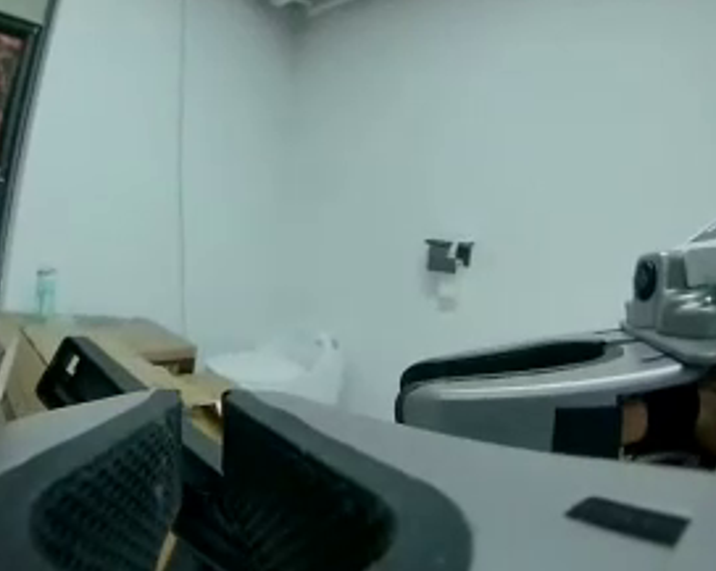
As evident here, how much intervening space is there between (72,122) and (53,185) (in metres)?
0.302

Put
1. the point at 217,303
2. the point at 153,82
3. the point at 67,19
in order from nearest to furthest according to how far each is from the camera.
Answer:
the point at 67,19 < the point at 153,82 < the point at 217,303

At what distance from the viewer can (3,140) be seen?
1185 mm

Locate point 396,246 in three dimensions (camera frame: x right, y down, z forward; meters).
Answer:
(0.187, -0.188, 2.015)

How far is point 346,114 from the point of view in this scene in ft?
7.051

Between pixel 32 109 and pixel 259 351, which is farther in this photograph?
pixel 259 351

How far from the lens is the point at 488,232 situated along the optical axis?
1806mm

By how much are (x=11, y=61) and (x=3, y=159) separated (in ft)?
1.578

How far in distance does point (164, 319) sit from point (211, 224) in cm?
57.0

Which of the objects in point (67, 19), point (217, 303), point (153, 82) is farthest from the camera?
point (217, 303)

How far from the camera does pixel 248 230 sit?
7.318 ft

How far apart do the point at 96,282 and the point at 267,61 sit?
167.4 centimetres

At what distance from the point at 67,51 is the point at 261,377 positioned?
1686 millimetres

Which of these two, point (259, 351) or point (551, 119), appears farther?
point (259, 351)

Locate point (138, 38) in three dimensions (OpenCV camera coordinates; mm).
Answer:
(-985, -1190, 1447)

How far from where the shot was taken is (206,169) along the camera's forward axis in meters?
1.923

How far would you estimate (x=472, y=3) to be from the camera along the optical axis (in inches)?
69.72

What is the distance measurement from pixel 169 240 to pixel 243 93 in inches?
38.59

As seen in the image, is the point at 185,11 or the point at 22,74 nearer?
the point at 22,74

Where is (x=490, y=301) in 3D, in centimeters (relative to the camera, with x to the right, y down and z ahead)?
(56.3, 7.4, 180.3)

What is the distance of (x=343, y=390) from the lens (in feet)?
7.004

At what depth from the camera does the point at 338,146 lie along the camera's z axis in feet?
7.121

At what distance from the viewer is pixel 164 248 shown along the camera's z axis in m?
1.791
